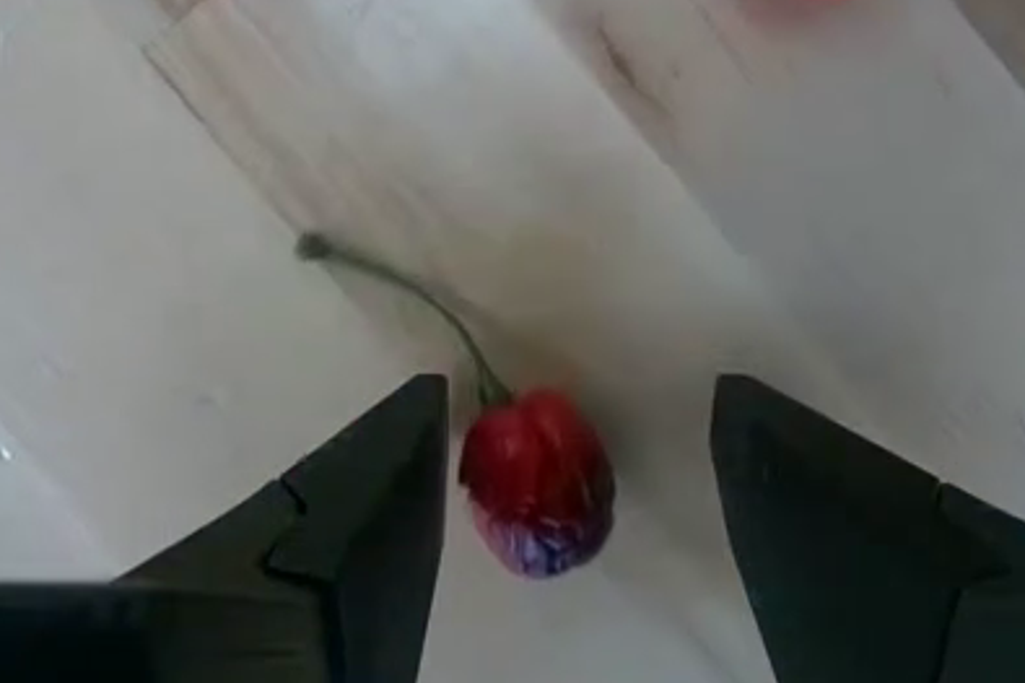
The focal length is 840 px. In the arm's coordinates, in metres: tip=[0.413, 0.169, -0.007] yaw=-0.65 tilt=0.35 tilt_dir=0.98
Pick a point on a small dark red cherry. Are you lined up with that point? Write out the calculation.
Small dark red cherry: pixel (533, 484)
Spot straight below the gripper: (598, 418)
Error right in the image ≈ -0.009 m
Error up in the image ≈ -0.005 m
Image right, in the arm's axes = (cos(yaw), sin(yaw)) = (cos(-0.65), sin(-0.65)) = (0.796, -0.605)
Image up, in the arm's axes = (-sin(yaw), cos(yaw)) = (0.605, 0.796)
Move = error right × image right + error up × image up = -0.009 × (0.796, -0.605) + (-0.005) × (0.605, 0.796) = (-0.010, 0.001) m
Target = tip + move = (0.413, 0.169) + (-0.010, 0.001) = (0.403, 0.170) m
Distance to move = √((-0.010)² + 0.001²) = 0.010 m
Lined up (within 0.02 m)? 0.010 < 0.02, so yes
